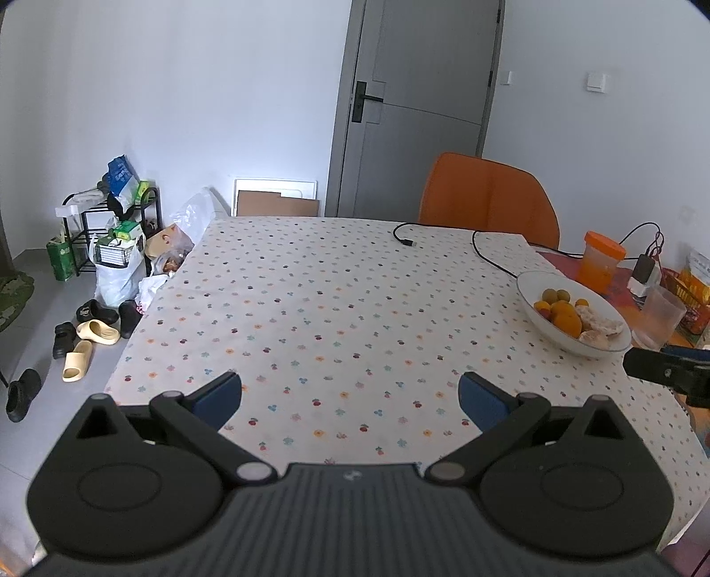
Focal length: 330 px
- Estimate the distance between the camera and the spot at pixel (412, 432). No need to be exact.
- approximately 256 mm
- Estimate the distance between the camera and the spot at pixel (538, 61). No need to be exact.
- approximately 1115 mm
- Estimate the distance between the camera and the spot at pixel (550, 197). No need to be exact.
- approximately 1229 mm
- Estimate the distance between the camera and the spot at pixel (408, 64). No need to be exact.
- approximately 1441 mm
- Estimate the distance between the camera and the spot at pixel (475, 432). No need to be exact.
- approximately 258 mm
- Estimate the distance between the camera and the spot at pixel (427, 75). No need to be exact.
- approximately 1486 mm
- If you stretched a string from the spot at pixel (408, 64) straight to the spot at pixel (427, 75), how long would it be? No need to be exact.
- approximately 123 mm
